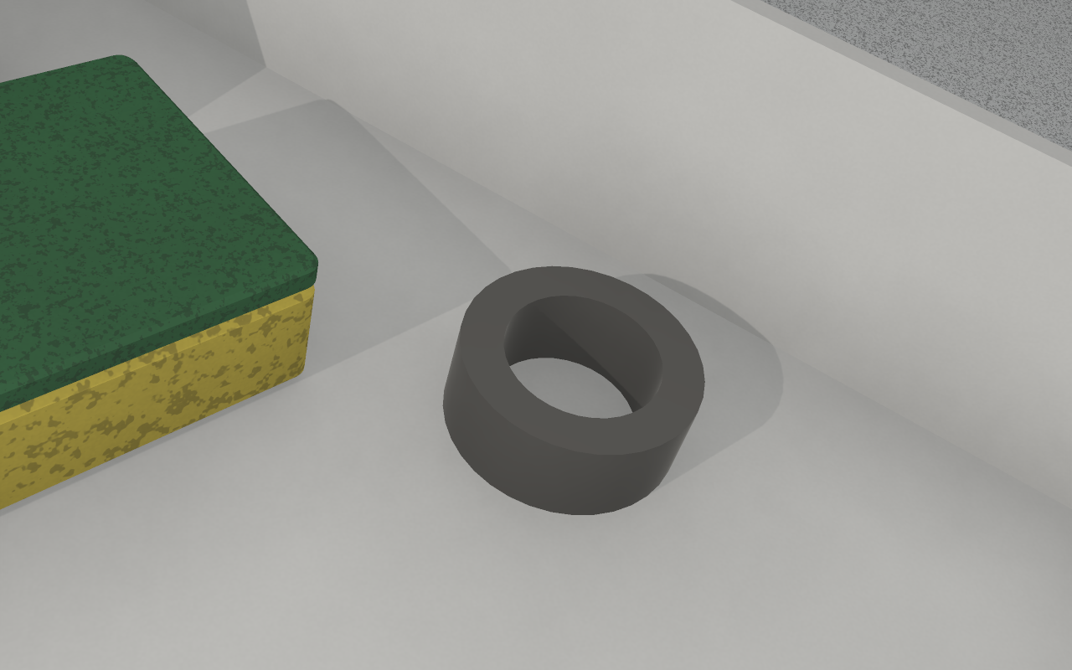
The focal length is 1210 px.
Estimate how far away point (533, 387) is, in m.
0.253
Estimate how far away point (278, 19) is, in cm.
29.6
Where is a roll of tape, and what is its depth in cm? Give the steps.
Pixel: (551, 439)
Edges: (454, 352), (688, 430)
Size in the image = √((688 − 454)² + (430 − 352)²) = 247 px
True size ≈ 4.6 cm
Depth = focal length × true size ÷ size in the image = 1210 × 4.6 ÷ 247 = 22.5 cm
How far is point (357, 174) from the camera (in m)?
0.287
